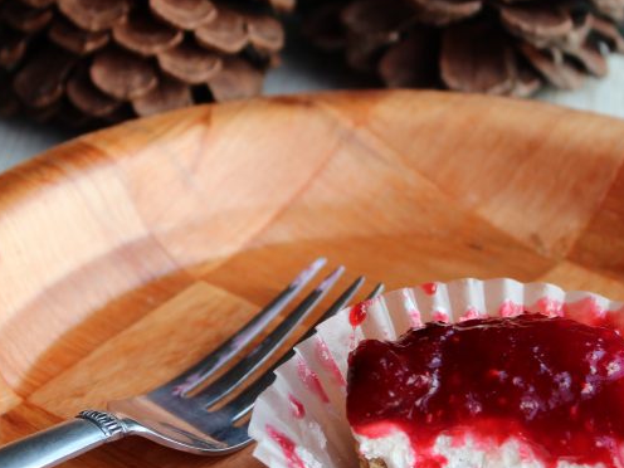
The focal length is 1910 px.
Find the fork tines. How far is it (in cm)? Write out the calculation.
Location: (264, 342)
Endpoints: (196, 403), (344, 271)
Apparent size = √((344 - 196)² + (403 - 271)²) = 198 px
Physical size ≈ 3.2 cm
Depth = focal length · physical size / apparent size = 1910 · 3.2 / 198 = 30.9 cm
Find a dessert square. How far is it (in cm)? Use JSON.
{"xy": [523, 444], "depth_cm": 27.3}
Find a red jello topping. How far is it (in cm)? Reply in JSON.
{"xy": [521, 394], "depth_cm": 27.2}
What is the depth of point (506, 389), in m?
0.27
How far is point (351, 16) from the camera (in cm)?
39.6
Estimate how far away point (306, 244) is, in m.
0.34
